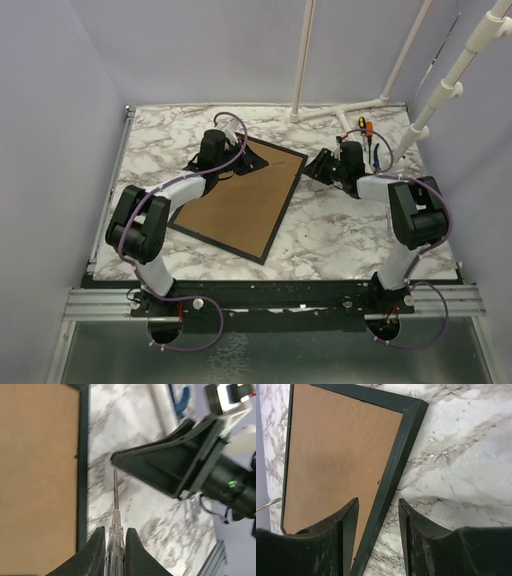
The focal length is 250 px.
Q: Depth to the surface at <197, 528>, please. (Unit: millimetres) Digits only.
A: 627
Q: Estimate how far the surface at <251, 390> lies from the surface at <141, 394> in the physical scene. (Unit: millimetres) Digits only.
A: 205
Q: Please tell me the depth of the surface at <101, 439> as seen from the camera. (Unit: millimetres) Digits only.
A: 351
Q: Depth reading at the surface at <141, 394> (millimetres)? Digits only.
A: 449
